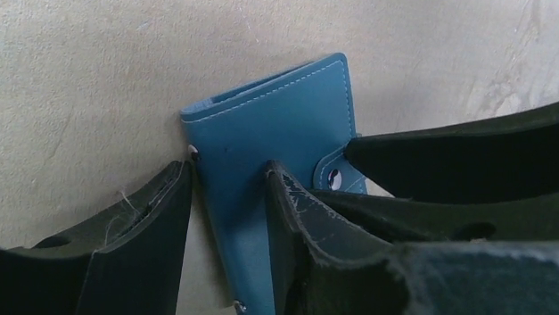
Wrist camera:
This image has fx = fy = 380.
[request] how far left-right is the card holder at column 282, row 110 relative to the hand
Report lengths in inches.
[reply] right: 0.9
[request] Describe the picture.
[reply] Black gripper fingers are at a blue, stitched, leather-like wallet or card holder with a small metal snap, seen against a light beige surface.
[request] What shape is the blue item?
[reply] It is roughly rectangular and flat.
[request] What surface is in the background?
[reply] A plain beige surface
[request] Ignoring left-right and up-down, how far ahead of the fingers along the gripper's pointing direction is the card holder at column 282, row 110, in inches? Number only.
[reply] 0.9
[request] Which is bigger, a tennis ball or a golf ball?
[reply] A tennis ball
